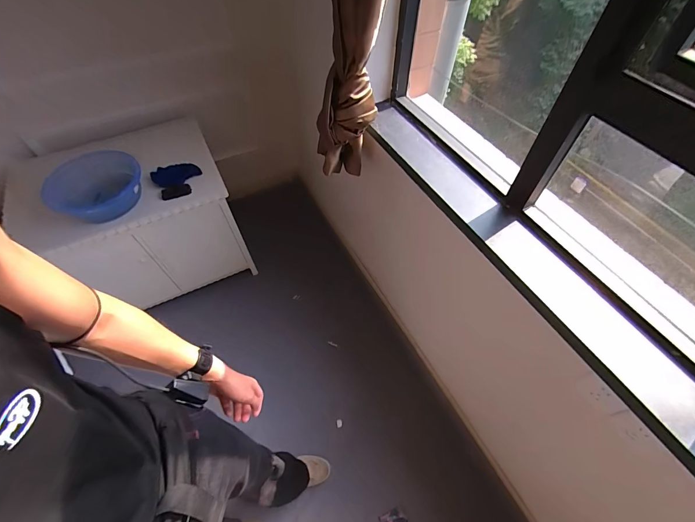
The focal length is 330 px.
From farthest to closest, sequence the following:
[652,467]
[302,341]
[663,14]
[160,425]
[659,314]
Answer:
1. [302,341]
2. [652,467]
3. [659,314]
4. [663,14]
5. [160,425]

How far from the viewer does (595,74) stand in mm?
589

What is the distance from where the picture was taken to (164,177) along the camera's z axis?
138.1 centimetres

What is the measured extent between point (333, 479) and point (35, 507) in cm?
133.5

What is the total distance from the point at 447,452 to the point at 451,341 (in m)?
0.453

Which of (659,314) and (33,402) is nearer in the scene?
(33,402)

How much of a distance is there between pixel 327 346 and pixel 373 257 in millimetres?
499

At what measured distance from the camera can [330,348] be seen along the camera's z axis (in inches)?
65.32

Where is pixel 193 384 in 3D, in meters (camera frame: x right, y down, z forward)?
(-0.267, 0.215, 0.577)

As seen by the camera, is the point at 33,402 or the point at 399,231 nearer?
the point at 33,402

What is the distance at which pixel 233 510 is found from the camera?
1146 millimetres

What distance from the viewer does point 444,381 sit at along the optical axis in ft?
4.901

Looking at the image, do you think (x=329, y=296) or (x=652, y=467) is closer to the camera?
(x=652, y=467)

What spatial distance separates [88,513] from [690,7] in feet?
3.198

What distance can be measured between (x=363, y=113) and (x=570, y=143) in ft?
1.729

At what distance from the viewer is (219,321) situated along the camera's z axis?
5.737 ft

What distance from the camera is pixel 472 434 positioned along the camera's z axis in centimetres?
136.6

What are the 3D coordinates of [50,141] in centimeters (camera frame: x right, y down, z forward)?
(-134.1, -54.1, 152.3)

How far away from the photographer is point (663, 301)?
0.719 m

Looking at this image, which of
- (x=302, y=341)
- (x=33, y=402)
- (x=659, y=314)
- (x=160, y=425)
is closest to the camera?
(x=33, y=402)

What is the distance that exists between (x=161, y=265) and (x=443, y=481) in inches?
58.60

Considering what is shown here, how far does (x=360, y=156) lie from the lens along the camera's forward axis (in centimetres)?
120.2

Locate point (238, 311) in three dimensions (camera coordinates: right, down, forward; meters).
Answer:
(-0.585, 0.273, 1.791)
